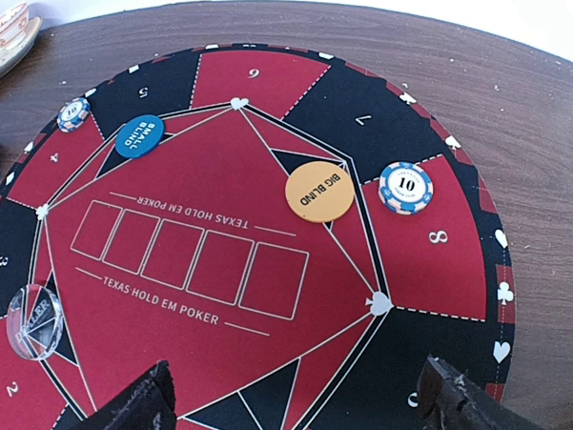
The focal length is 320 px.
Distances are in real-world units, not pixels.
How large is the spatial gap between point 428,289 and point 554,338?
0.115m

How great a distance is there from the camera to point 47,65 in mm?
361

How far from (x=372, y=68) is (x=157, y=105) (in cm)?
21.5

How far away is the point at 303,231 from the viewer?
217mm

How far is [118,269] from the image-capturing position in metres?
0.211

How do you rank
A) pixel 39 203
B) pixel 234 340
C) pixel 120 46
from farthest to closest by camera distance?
pixel 120 46, pixel 39 203, pixel 234 340

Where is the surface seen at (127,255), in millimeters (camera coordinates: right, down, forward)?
(-116, 30, 216)

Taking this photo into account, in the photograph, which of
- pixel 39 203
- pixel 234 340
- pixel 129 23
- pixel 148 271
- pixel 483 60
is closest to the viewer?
pixel 234 340

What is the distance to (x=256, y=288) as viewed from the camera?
201 millimetres

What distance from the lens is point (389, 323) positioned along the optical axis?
18.6 cm

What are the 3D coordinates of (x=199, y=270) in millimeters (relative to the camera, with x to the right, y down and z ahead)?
(-58, 37, 209)

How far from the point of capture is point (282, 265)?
208 millimetres

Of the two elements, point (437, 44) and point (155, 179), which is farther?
point (437, 44)

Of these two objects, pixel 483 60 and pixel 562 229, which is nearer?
pixel 562 229

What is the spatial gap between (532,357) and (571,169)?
0.637 ft

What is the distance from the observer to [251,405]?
0.553 ft

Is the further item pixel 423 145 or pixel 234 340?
pixel 423 145

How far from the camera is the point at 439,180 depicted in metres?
0.229

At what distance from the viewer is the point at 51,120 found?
0.294 m

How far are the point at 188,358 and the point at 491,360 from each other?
19.5cm

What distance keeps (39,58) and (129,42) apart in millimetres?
197

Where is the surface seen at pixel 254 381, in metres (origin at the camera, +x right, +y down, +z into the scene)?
(-0.020, 0.099, 0.175)

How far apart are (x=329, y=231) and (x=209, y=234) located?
0.271 ft
